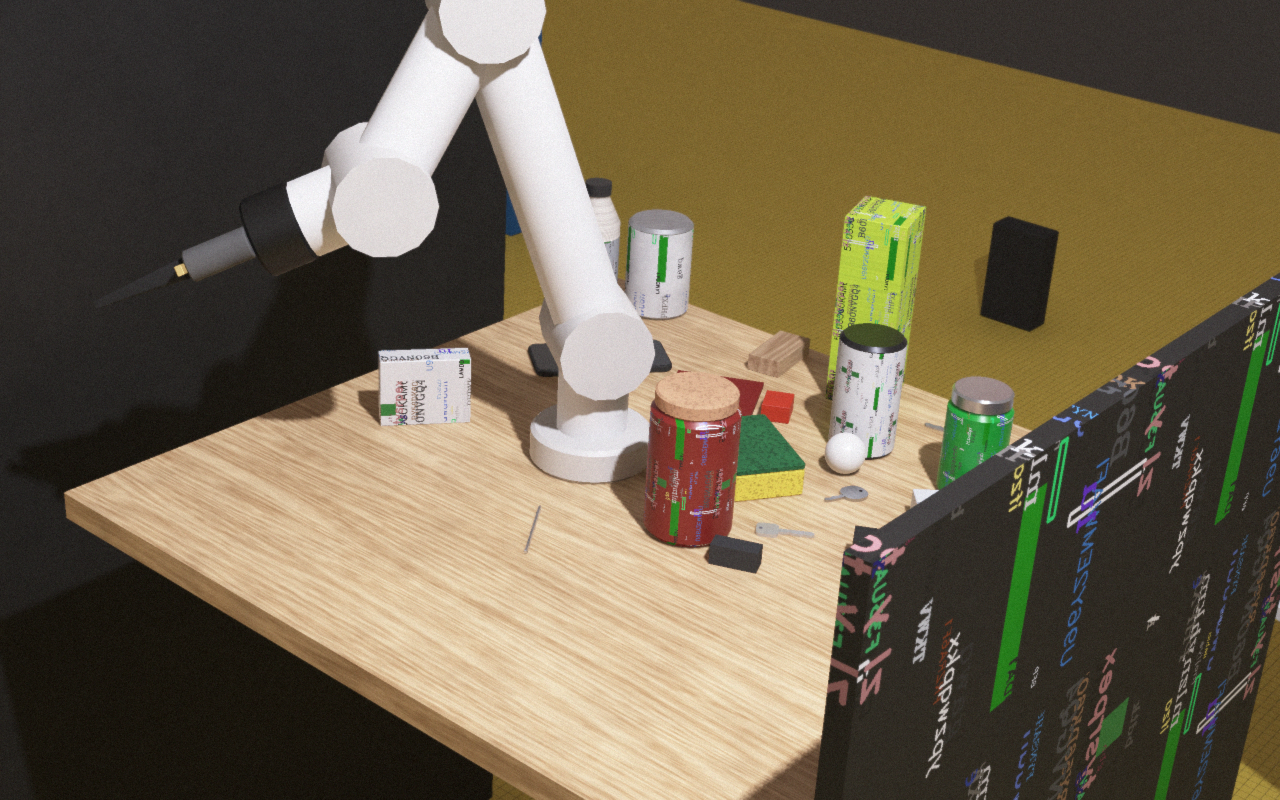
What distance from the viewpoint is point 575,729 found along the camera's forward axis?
54.55 inches

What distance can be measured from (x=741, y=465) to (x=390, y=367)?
0.360m

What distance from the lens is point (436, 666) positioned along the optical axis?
4.758 feet

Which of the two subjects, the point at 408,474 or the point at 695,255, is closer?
the point at 408,474

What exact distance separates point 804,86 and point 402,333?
4.180m

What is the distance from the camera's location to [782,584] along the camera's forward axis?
62.61 inches

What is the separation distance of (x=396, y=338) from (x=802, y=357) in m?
0.522

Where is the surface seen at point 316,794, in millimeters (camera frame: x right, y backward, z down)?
(-422, -2394, 515)

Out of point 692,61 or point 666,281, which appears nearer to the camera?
point 666,281

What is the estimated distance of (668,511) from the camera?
1.622 meters

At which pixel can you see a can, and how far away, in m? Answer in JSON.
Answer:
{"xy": [869, 386], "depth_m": 1.771}

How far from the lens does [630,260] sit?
6.823 ft

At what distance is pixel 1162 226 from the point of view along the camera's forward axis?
202.21 inches

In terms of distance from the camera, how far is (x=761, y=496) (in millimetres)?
1723

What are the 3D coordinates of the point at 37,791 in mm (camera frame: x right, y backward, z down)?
(-663, -2018, 431)

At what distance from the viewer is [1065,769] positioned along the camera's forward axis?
144.5 centimetres

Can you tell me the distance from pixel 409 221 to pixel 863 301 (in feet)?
1.745

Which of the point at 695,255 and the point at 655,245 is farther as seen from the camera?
the point at 695,255

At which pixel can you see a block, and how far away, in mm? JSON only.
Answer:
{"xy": [778, 406], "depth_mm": 1867}
